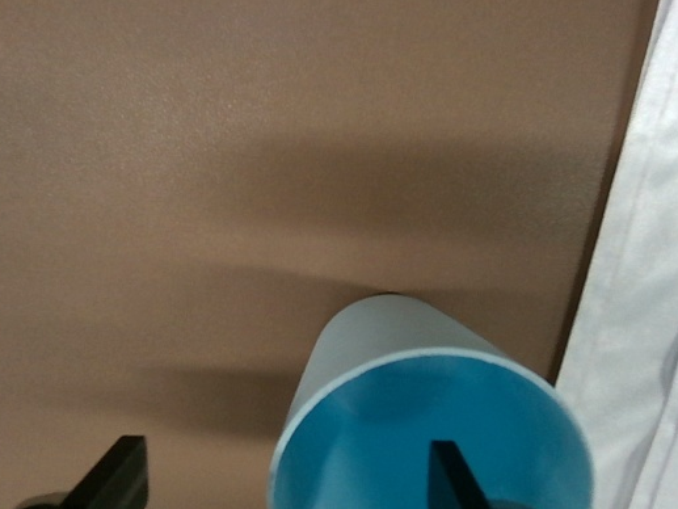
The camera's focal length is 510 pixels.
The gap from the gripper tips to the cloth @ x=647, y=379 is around 143 millimeters.
